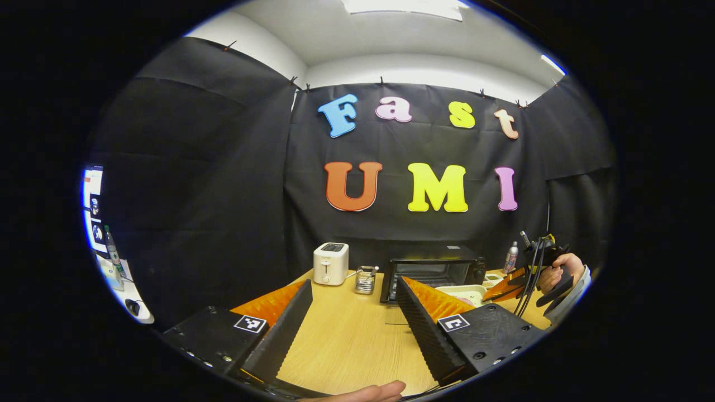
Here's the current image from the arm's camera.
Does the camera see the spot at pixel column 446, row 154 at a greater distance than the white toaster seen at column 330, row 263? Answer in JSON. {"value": true}
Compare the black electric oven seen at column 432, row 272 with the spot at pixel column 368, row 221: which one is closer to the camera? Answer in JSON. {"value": "black electric oven seen at column 432, row 272"}
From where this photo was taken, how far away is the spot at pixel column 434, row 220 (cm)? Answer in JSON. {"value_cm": 81.3}
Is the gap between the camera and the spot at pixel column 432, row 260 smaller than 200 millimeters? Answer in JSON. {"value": false}
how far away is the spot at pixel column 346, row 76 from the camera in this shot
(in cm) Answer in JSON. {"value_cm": 99.4}
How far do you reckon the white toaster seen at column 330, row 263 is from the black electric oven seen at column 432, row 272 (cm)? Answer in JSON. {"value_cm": 38.5}
